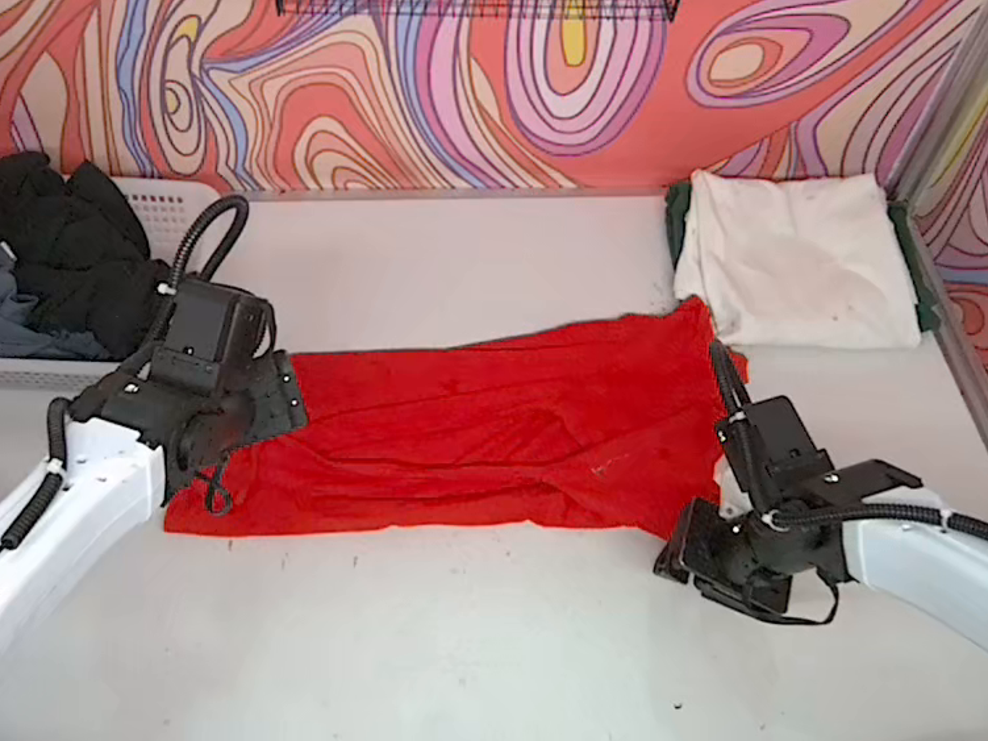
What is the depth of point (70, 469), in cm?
55.1
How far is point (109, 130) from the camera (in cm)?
121.3
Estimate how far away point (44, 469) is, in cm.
54.5
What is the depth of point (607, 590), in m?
0.917
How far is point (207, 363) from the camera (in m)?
0.660
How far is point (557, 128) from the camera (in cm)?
122.4
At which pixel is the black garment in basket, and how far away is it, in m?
(87, 269), 1.005 m
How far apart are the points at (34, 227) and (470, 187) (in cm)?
54.9
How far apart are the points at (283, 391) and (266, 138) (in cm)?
50.8
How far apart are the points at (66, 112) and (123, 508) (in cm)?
76.1
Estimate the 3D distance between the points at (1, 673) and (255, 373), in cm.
34.2
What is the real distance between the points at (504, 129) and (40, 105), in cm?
57.6
